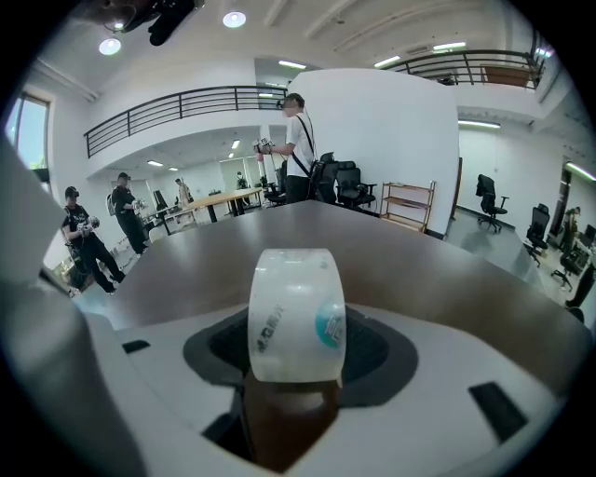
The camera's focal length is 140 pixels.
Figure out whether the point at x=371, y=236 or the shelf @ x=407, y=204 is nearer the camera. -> The point at x=371, y=236.
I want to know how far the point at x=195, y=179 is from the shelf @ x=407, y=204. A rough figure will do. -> 737 cm.
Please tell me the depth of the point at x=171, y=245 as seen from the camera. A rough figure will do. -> 40 cm.
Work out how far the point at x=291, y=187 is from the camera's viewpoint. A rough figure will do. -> 131 cm.
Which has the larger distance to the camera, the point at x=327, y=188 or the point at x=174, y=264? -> The point at x=327, y=188.
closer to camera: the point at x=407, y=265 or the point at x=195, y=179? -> The point at x=407, y=265.
